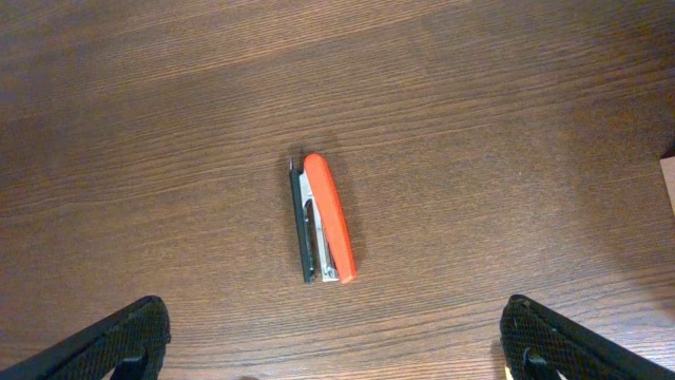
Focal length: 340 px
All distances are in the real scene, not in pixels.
The straight-line distance between the point at (529, 355) and the point at (639, 208) is 24.5 centimetres.
In camera coordinates, the point at (578, 82) has a depth of 26.6 centimetres.
The straight-line distance between the point at (301, 284) and the point at (188, 234) is 11.5 centimetres.
The distance from the camera to the point at (261, 184) is 30.4 centimetres.
The segment joining the point at (61, 235) and the point at (578, 82) has a length of 48.4 centimetres.
As far as I can tell, the point at (188, 234) is 31.1 centimetres from the camera.
